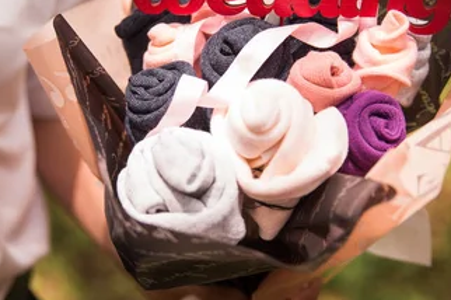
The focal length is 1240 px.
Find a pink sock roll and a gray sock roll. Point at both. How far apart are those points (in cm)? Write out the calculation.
Pink sock roll: at (324, 79), depth ≈ 71.2 cm
Gray sock roll: at (184, 185), depth ≈ 66.7 cm
Offset across the image ≈ 9.9 cm
Depth offset = 71.2 - 66.7 = 4.5 cm
Straight-line distance = √(offset across the image² + depth offset²) = √(9.9² + 4.5²) = 10.9 cm
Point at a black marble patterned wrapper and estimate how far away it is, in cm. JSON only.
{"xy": [311, 210], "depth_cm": 70.7}
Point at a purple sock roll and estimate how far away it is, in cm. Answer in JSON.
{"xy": [371, 129], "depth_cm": 70.8}
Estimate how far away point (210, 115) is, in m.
0.718
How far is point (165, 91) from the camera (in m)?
0.713
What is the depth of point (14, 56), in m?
0.800
